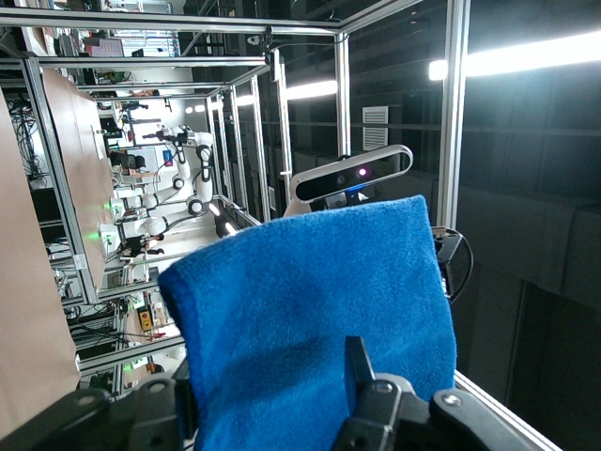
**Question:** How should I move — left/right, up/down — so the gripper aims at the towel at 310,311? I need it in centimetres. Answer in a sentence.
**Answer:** 1.3cm right and 3.0cm up should do it.

